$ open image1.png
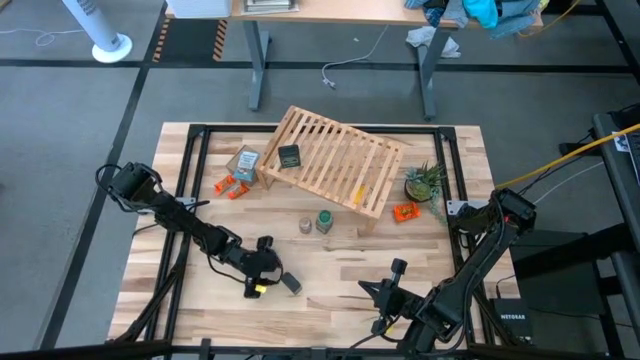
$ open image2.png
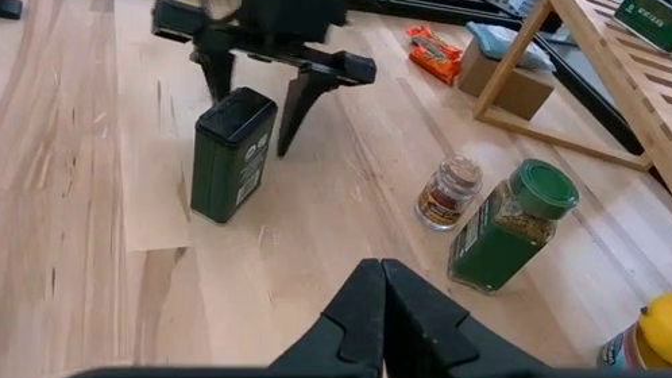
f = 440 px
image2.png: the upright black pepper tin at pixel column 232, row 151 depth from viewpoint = 27.6cm
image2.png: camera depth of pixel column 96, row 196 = 30.9cm
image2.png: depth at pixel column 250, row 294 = 29.0cm
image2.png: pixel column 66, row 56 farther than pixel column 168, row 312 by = 13.4cm
